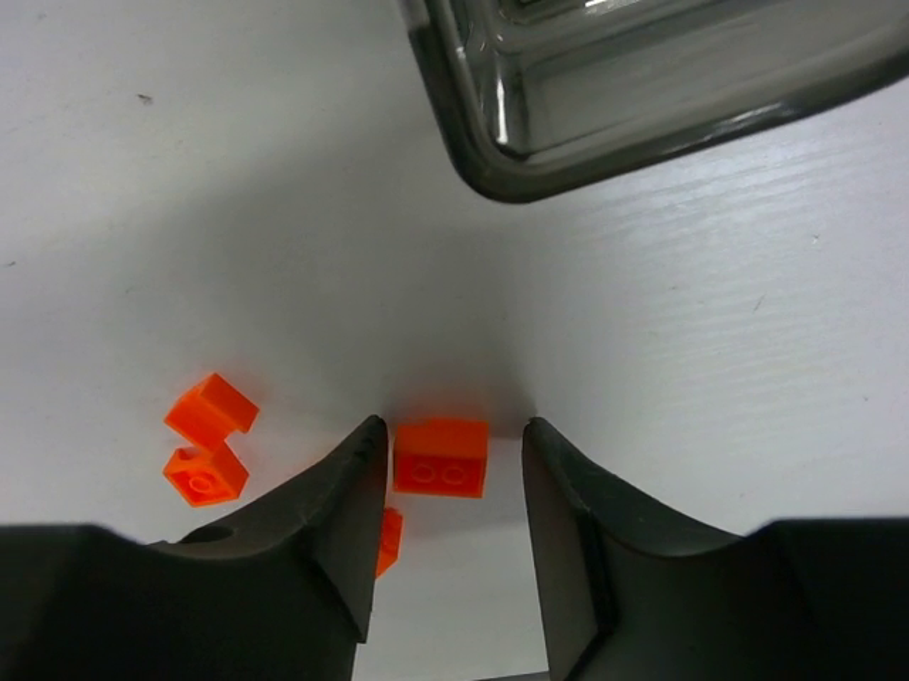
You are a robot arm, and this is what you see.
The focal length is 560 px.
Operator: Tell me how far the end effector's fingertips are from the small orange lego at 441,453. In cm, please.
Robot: 0.9 cm.
